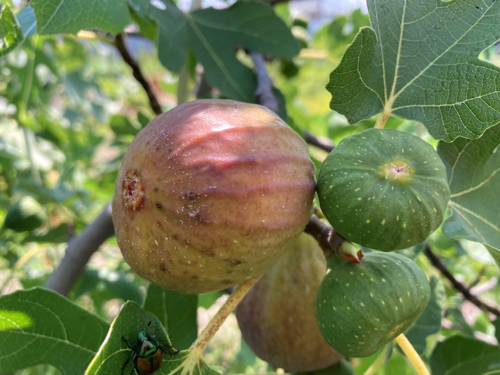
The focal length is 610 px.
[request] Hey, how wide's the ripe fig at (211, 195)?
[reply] Width-wise, the ripe fig at (211, 195) comes in at 5.0 cm.
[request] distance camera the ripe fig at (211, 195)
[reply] The camera sees the ripe fig at (211, 195) at a depth of 13.9 cm.
